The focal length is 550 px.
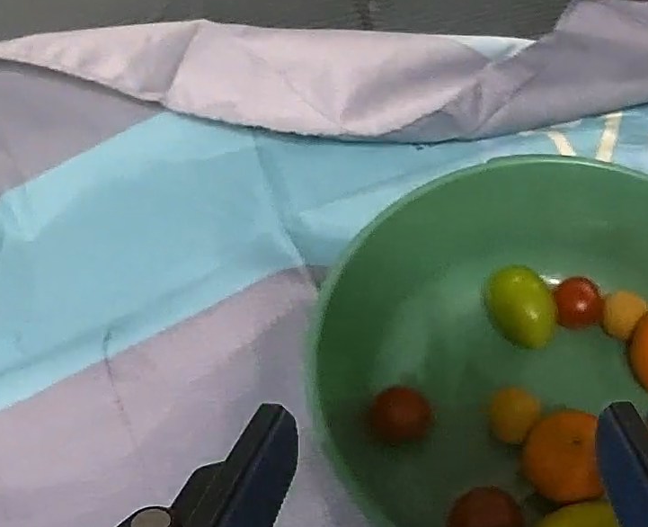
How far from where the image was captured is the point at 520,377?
258 mm

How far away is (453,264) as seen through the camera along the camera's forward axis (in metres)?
0.28

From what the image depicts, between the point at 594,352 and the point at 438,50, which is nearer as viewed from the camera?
the point at 594,352

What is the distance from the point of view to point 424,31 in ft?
1.56

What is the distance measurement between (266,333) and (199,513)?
0.21m

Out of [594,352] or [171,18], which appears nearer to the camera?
[594,352]

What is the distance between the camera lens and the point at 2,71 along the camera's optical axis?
0.40 meters

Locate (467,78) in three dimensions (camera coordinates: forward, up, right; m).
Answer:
(0.397, 0.142, 0.106)

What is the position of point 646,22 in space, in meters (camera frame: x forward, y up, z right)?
(0.397, 0.220, 0.275)

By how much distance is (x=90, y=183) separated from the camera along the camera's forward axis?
1.443 feet

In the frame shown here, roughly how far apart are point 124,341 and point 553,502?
0.778 feet

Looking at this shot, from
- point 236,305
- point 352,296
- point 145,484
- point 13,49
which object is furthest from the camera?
point 13,49

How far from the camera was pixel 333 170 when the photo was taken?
1.301ft

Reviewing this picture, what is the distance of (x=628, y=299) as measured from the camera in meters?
0.25

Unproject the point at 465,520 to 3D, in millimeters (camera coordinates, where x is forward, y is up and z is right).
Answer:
(201, -104, 53)

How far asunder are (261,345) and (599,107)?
307 millimetres

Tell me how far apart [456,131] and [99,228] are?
28.0cm

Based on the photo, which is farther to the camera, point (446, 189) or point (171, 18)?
point (171, 18)

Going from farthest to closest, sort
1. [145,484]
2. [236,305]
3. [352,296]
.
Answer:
[236,305] > [145,484] > [352,296]

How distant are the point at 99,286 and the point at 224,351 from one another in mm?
139

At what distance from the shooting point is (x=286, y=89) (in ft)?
1.38

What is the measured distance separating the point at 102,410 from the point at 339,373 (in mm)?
148

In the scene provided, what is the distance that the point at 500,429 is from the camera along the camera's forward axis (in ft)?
0.77
